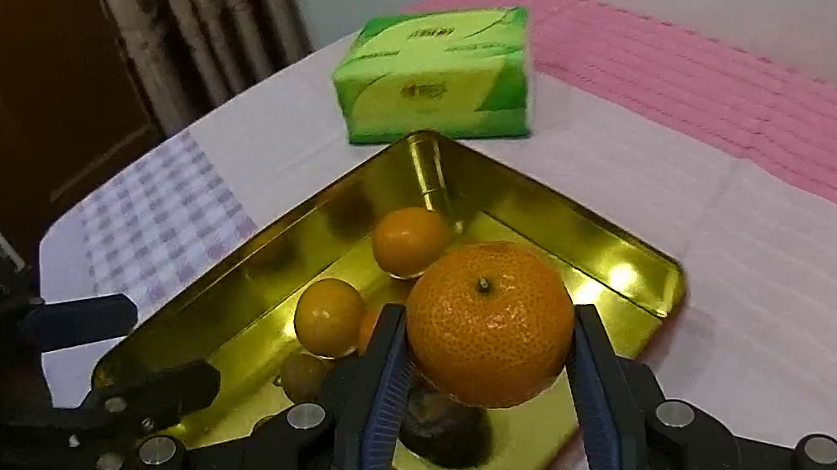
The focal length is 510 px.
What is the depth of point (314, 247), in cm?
26.5
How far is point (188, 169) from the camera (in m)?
0.378
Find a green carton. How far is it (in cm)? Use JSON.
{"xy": [452, 73], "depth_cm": 31.8}
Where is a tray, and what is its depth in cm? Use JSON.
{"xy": [232, 319], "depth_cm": 24.1}
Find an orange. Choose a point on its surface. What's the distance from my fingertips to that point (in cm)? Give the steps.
Where the fingertips would meet: pixel (493, 328), depth ≈ 12.9 cm
Orange: pixel (489, 311), depth ≈ 10.1 cm
Forward = object depth − fingertip depth = 10.1 − 12.9 = -2.8 cm
Right of the fingertips ≈ -0.1 cm
Down from the fingertips ≈ -1.2 cm
Distance = √(forward² + right² + down²) = √((-2.8)² + (-0.1)² + (-1.2)²) = 3.0 cm
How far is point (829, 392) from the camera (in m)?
0.183
